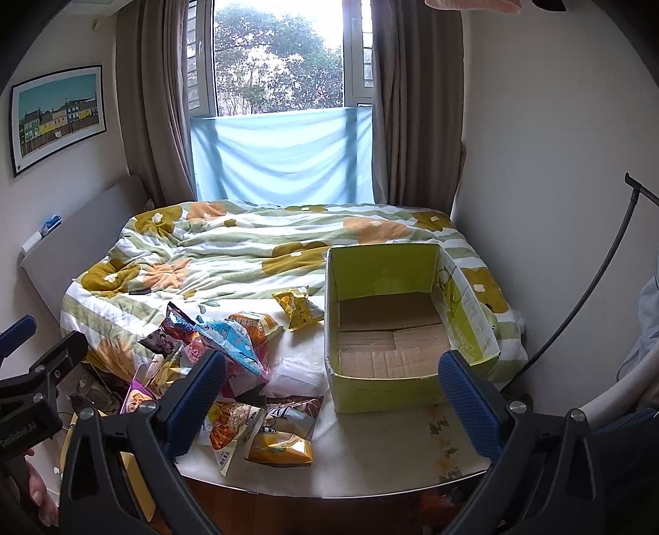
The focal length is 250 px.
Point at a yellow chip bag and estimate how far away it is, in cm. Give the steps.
Pixel: (303, 312)
Endpoints: (290, 288), (307, 324)
Size in the image = √((307 - 290)² + (324 - 288)²) = 40 px
Real size ≈ 8.6 cm
Distance = focal length × real size / size in the image = 250 × 8.6 / 40 = 53.8 cm
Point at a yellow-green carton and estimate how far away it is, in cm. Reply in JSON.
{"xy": [401, 305], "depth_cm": 54.2}
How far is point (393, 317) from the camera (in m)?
0.52
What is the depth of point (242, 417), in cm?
29.0
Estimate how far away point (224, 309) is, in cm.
55.3
